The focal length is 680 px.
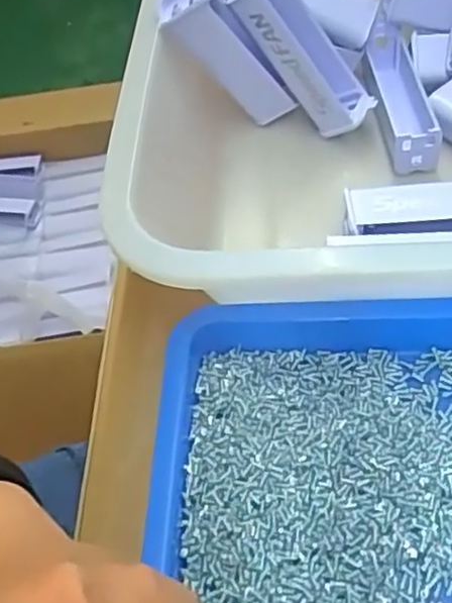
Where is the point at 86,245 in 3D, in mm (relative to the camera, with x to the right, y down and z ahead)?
(-183, -74, 896)

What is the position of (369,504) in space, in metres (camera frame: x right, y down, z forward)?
(0.059, 0.083, 0.286)

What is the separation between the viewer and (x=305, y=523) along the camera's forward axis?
0.934 feet

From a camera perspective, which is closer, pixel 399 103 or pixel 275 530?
pixel 275 530

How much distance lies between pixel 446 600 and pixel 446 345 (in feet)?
0.354

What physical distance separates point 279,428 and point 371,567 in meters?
0.065

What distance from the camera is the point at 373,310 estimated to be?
317 mm

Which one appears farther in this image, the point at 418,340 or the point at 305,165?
the point at 305,165

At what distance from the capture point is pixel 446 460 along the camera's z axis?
0.292 meters

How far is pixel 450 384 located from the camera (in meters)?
0.313

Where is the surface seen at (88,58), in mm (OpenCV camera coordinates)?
(-371, -653, 1785)

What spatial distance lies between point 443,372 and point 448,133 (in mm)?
148

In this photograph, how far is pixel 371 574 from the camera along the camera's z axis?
0.274m

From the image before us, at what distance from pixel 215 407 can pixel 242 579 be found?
0.071m

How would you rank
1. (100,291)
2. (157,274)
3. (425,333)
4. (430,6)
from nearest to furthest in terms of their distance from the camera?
(157,274) < (425,333) < (430,6) < (100,291)

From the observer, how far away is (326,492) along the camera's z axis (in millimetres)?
289

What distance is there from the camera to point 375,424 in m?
0.302

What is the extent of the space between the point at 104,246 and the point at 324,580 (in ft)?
2.195

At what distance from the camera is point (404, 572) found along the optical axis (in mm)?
274

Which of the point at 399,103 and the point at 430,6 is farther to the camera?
the point at 399,103

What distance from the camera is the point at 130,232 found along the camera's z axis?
28.2cm

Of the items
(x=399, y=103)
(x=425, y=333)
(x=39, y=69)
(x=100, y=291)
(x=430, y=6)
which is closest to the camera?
(x=425, y=333)

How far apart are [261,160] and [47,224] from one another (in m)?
0.563
